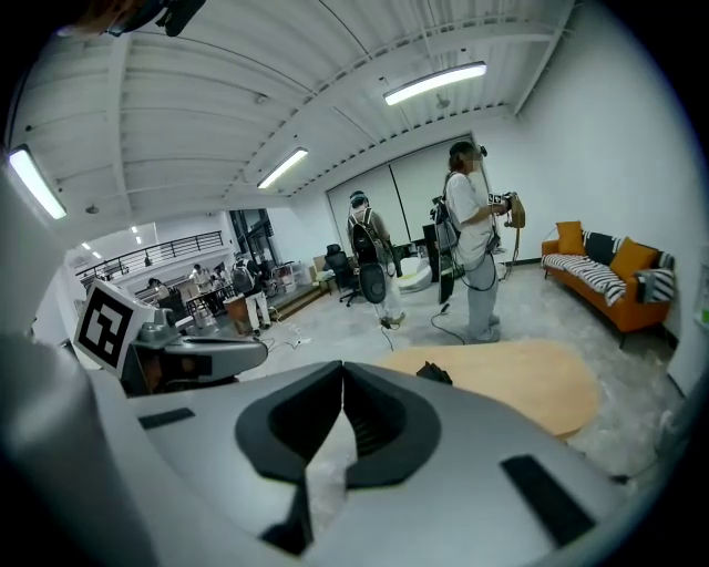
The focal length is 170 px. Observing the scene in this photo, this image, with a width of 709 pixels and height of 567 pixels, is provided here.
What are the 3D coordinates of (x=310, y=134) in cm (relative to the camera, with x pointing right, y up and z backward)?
(-53.3, 234.7, -206.3)

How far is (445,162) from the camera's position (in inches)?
100.98

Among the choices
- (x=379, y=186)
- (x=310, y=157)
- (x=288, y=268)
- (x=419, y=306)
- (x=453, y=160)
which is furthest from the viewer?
(x=288, y=268)

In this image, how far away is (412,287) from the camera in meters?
2.801

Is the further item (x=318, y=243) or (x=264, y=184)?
(x=318, y=243)

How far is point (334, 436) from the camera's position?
2.818 feet

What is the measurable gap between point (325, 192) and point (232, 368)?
4575 mm

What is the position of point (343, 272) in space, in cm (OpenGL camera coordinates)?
(-2.2, 23.2, -324.2)

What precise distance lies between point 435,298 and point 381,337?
1.123 m

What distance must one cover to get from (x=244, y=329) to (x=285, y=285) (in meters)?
1.840

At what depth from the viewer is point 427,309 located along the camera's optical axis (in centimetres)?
209.5

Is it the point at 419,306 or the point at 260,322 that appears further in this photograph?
the point at 260,322

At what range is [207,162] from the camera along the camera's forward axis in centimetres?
171.9

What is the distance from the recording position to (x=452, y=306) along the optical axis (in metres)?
1.952

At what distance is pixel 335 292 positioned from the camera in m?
4.240

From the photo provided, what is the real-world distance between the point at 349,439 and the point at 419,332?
125.0 cm

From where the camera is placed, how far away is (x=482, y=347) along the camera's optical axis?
0.663 m

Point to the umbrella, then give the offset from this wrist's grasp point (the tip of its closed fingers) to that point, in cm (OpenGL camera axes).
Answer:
[434, 373], offset (36.4, -30.1, -46.7)
